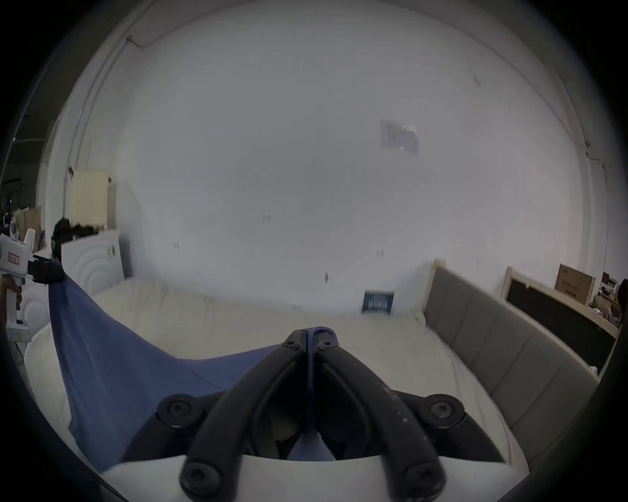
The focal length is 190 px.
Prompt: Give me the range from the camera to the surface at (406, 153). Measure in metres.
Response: 0.82 m.

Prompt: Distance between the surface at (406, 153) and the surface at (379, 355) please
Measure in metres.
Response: 0.97 m.

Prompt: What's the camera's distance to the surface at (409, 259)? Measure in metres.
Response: 0.93 m.

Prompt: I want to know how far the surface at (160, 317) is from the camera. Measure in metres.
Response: 0.64 m.

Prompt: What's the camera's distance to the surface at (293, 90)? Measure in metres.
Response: 0.77 m.

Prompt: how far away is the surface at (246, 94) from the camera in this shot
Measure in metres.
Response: 0.78 m.

